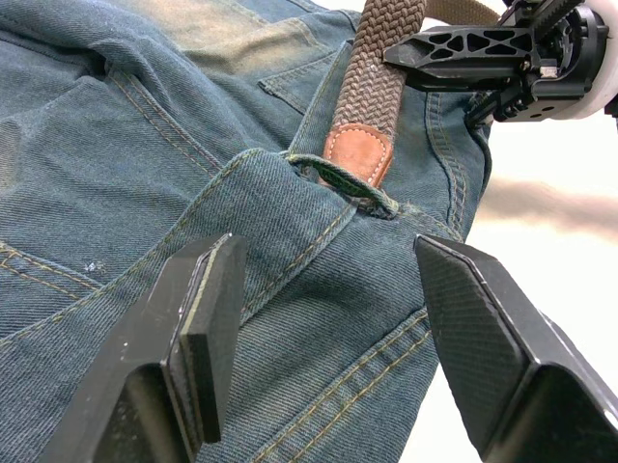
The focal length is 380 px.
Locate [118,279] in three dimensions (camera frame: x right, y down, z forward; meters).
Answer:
(-0.070, 0.018, 0.141)

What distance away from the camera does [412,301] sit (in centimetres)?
14.4

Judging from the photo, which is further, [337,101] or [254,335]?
[337,101]

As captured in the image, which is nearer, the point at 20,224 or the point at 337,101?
the point at 20,224

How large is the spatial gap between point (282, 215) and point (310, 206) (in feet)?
0.037

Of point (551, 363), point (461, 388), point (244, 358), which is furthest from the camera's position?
point (244, 358)

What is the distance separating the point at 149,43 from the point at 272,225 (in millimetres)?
138

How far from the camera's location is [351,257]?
139mm

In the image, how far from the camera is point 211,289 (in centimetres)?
6.8

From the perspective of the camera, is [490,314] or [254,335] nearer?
[490,314]

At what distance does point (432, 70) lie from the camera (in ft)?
0.648

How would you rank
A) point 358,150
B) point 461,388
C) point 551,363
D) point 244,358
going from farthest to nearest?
point 358,150 > point 244,358 > point 461,388 > point 551,363

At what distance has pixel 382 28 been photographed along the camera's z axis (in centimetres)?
20.2

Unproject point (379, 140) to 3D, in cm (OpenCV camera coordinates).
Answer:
(3.6, -4.5, 18.6)

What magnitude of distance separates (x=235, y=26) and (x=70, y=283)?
0.245 meters

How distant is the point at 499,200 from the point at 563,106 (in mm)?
68

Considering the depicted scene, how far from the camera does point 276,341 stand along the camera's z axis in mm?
130

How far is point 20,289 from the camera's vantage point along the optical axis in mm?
132

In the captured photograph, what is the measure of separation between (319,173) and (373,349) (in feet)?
0.247

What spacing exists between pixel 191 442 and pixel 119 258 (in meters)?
0.104

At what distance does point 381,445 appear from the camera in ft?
0.413

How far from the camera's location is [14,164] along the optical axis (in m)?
0.170

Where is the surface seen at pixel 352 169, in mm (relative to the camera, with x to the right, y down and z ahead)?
(22, -29, 177)
